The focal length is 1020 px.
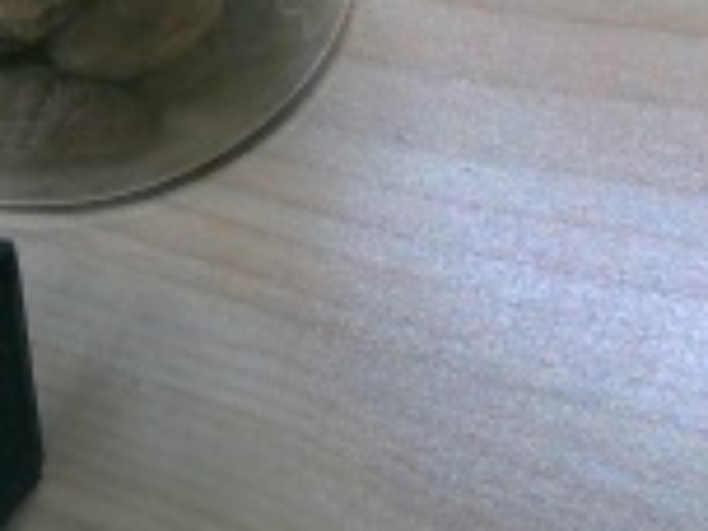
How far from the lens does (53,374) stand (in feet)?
0.338

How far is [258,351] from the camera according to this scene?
103mm

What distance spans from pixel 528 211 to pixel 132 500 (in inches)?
1.92

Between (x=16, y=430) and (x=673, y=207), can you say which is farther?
(x=673, y=207)

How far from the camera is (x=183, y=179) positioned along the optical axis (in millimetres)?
111

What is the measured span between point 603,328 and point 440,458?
0.021 meters

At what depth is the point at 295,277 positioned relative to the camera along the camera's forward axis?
10.6 centimetres

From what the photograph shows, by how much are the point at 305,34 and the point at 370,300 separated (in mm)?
29

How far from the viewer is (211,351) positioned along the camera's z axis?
0.103 m

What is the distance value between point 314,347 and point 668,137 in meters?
0.045

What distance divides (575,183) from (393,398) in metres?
0.031

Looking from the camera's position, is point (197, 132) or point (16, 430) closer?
point (16, 430)

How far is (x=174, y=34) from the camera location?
3.69 inches

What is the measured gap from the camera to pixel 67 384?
10.3 cm

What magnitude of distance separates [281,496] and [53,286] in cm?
3.3

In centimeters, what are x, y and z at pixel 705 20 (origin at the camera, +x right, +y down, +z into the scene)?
(4.2, -2.9, 11.6)

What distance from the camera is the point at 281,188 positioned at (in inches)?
4.34

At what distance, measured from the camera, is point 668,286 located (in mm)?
103

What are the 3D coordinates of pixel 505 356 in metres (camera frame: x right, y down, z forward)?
(0.015, 0.009, 0.101)

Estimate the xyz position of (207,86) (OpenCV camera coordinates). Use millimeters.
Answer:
(-14, -18, 101)
